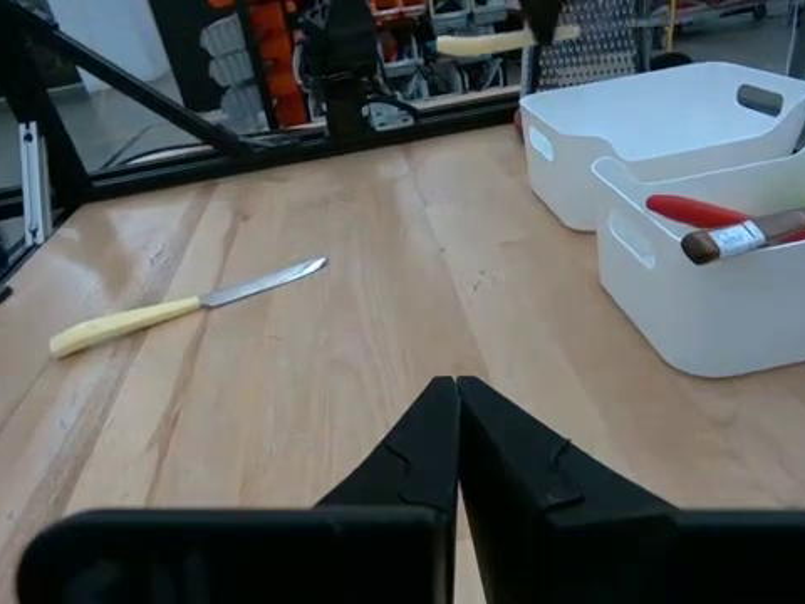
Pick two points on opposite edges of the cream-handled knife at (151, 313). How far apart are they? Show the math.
True size ≈ 21.6 cm
Edges: (51, 346), (324, 258)
Apparent size = sqrt((324 - 51)^2 + (346 - 258)^2) = 287 px
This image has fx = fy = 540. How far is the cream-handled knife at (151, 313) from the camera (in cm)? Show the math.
Depth = focal length * true size / apparent size = 540 * 21.6 / 287 = 40.6 cm
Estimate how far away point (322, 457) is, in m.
0.28
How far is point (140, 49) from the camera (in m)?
4.15
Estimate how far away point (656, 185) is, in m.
0.35
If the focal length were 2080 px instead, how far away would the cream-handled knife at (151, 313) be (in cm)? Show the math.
Depth = focal length * true size / apparent size = 2080 * 21.6 / 287 = 156.5 cm
